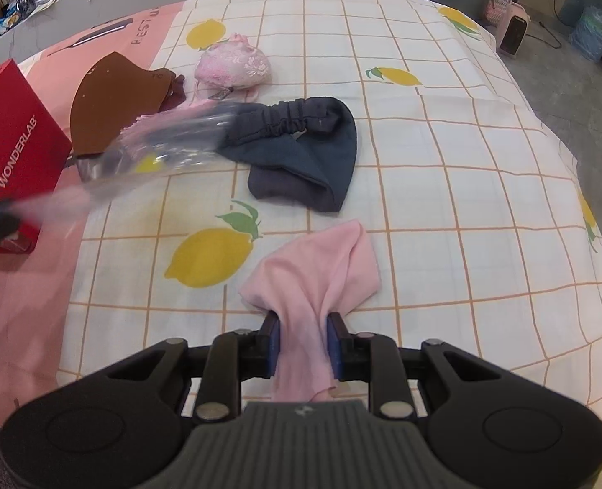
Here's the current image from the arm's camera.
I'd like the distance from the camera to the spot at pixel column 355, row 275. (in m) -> About 0.166 metres
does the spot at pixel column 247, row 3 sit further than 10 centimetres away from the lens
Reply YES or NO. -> YES
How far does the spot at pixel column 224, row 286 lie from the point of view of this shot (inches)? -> About 6.9 inches
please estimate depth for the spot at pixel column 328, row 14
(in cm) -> About 29.1 centimetres
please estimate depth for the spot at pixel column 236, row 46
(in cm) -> About 21.7 centimetres
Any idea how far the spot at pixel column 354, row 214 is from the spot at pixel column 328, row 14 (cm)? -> About 26.8 centimetres
